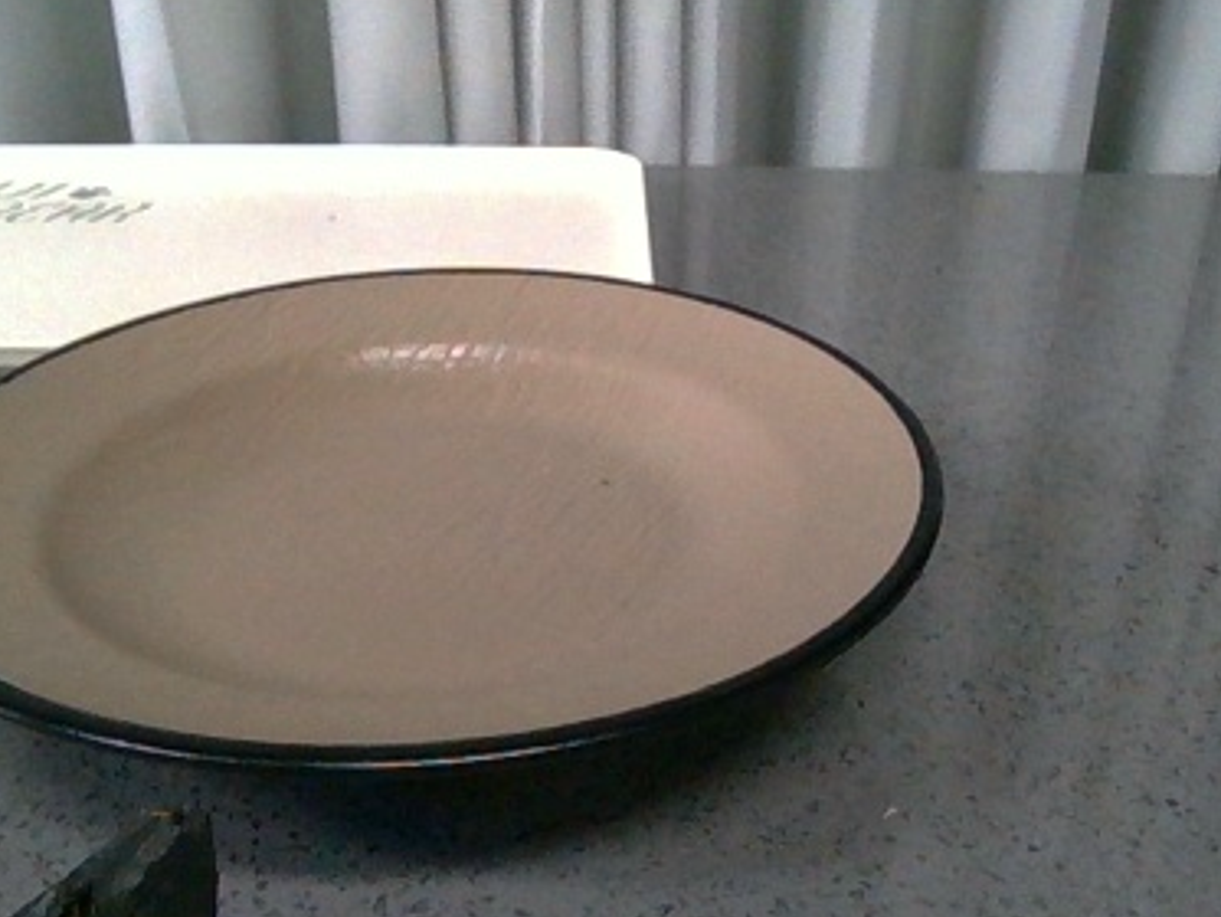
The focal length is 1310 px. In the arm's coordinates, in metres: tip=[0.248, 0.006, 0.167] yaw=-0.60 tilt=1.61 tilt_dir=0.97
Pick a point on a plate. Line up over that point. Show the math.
Plate: at (423, 519)
Going straight down, the gripper lands: below the picture
Offset right in the picture ~ -0.056 m
Offset up in the picture ~ 0.205 m
Picture right, in the arm's axes = (cos(yaw), sin(yaw)) = (cos(-0.60), sin(-0.60)) = (0.825, -0.565)
Picture up, in the arm's axes = (-sin(yaw), cos(yaw)) = (0.565, 0.825)
Move = offset right * picture right + offset up * picture up = -0.056 * (0.825, -0.565) + 0.205 * (0.565, 0.825) = (0.070, 0.201) m
New position = tip + move = (0.248, 0.006) + (0.070, 0.201) = (0.318, 0.207) m
Distance to move = sqrt(0.070**2 + 0.201**2) = 0.213 m
Lined up already (within 0.02 m)? 0.213 >= 0.02, so no
